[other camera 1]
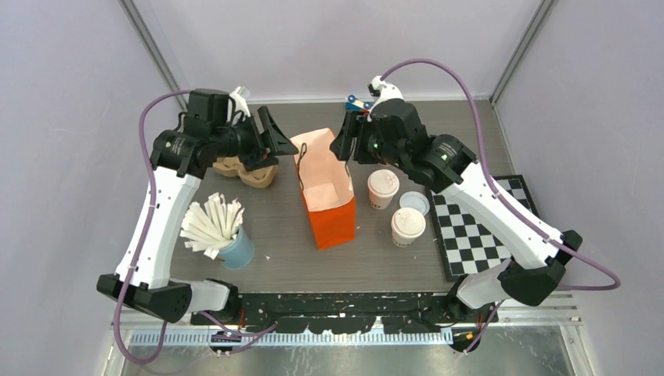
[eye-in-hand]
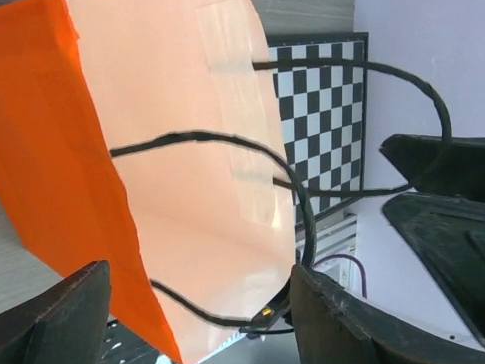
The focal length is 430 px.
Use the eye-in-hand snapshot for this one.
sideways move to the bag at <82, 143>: 5.7 cm to the left
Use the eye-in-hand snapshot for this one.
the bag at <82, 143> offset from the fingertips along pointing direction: 7.8 cm
